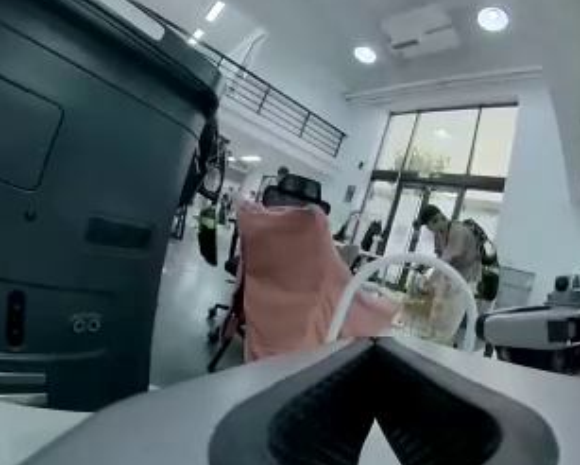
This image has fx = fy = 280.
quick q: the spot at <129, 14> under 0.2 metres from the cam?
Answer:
no
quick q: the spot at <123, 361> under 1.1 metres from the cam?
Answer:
yes
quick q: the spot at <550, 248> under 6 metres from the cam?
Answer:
yes
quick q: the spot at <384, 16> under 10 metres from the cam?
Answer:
yes
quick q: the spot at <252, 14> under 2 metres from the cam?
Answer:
no
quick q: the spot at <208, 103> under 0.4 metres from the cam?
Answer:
no
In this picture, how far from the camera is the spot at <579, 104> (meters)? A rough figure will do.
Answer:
1.5 metres
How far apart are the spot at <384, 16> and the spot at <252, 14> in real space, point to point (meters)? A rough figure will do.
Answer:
2.8 metres
